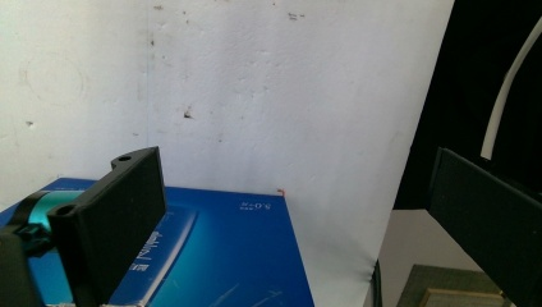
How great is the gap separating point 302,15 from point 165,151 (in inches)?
7.76

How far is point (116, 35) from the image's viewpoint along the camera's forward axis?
260 millimetres

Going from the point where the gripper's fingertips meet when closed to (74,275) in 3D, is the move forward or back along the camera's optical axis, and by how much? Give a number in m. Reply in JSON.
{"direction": "back", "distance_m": 0.051}

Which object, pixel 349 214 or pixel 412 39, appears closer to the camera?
pixel 412 39

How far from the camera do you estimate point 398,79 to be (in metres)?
0.299

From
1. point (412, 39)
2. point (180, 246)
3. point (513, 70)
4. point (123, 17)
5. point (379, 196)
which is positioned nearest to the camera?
point (180, 246)

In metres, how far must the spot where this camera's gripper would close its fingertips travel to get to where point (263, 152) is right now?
0.197

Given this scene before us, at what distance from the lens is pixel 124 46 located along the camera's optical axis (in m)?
0.263

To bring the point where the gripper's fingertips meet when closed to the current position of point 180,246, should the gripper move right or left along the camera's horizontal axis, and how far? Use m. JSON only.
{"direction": "left", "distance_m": 0.080}

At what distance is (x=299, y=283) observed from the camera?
19.6 centimetres

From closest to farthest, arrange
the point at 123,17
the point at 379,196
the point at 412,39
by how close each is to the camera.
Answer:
1. the point at 123,17
2. the point at 412,39
3. the point at 379,196

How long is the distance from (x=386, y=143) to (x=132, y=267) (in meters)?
0.279

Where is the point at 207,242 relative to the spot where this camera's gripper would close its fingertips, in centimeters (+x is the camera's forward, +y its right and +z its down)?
(11.1, -6.1, 6.4)

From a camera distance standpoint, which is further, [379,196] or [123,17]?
[379,196]

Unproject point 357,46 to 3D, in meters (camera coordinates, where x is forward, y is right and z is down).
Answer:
(0.283, 0.088, -0.110)

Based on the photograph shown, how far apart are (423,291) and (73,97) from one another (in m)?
1.419

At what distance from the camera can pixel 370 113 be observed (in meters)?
0.307

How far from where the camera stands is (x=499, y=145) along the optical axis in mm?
391

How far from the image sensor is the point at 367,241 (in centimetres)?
36.3

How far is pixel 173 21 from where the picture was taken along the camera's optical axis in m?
0.260

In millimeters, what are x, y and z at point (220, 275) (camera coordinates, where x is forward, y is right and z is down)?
(192, -35, 85)

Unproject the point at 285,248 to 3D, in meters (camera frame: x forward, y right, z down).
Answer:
(0.231, 0.012, 0.079)

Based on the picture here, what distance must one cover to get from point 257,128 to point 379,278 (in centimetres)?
25.7

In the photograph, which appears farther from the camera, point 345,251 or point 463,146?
point 463,146

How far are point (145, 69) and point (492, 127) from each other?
1.491 ft

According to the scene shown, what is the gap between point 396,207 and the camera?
47.1 centimetres

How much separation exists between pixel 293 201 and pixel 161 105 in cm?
18.1
